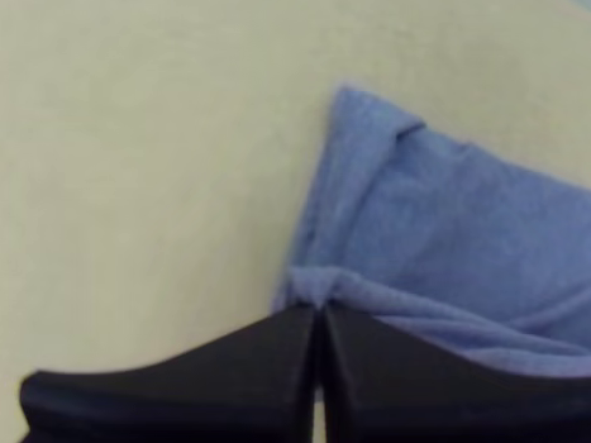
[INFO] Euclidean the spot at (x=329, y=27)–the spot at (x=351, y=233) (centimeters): 14.0
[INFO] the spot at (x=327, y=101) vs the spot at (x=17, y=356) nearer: spot at (x=17, y=356)
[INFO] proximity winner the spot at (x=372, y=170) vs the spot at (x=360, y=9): spot at (x=372, y=170)
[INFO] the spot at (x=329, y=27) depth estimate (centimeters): 26.2
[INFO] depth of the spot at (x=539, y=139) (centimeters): 28.0
